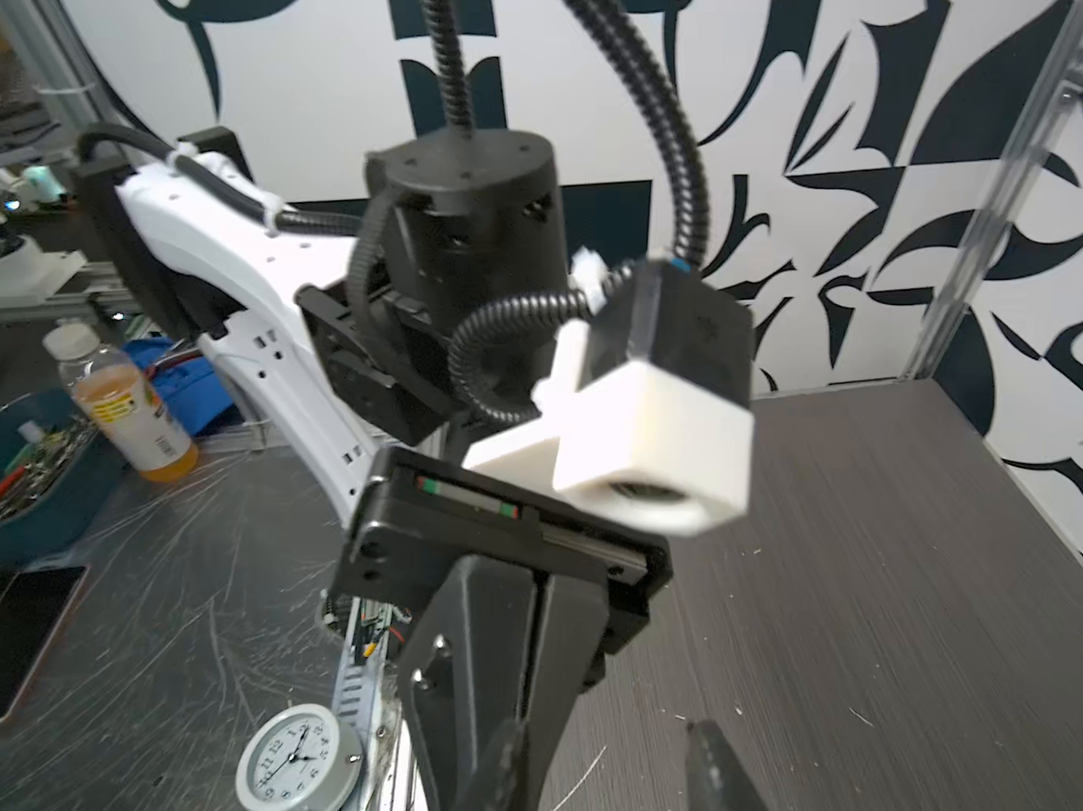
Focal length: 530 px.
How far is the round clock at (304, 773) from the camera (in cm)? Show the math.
Actual size ≈ 9.4 cm
Opposite edges: (259, 729), (339, 808)
Size in pixels = √((339 − 259)² + (808 − 729)²) = 112 px
Distance from the camera = focal length × actual size / size in pixels = 530 × 9.4 / 112 = 44.5 cm
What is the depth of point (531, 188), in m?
0.169
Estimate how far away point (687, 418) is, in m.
0.096
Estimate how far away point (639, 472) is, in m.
0.091
